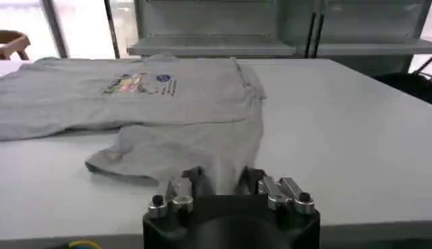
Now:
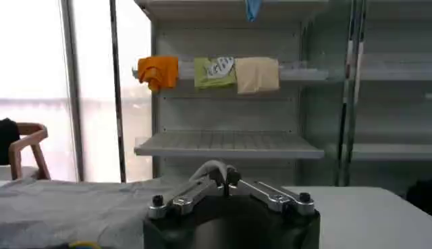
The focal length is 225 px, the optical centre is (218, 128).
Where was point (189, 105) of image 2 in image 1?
[173, 7]
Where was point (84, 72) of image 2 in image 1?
out of view
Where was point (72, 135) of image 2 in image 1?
[54, 44]
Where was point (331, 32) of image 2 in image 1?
out of view
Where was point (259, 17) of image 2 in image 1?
out of view
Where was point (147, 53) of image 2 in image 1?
out of view
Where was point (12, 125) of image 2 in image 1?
out of view
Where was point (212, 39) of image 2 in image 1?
out of view
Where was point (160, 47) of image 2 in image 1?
out of view
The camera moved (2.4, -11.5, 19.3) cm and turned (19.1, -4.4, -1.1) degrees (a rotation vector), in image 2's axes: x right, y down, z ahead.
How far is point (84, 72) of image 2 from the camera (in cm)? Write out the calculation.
Match in image 1: out of view, so can't triangulate
Estimated depth: about 165.7 cm
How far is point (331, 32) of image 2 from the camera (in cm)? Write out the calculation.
Match in image 1: out of view, so can't triangulate
Estimated depth: about 100.9 cm
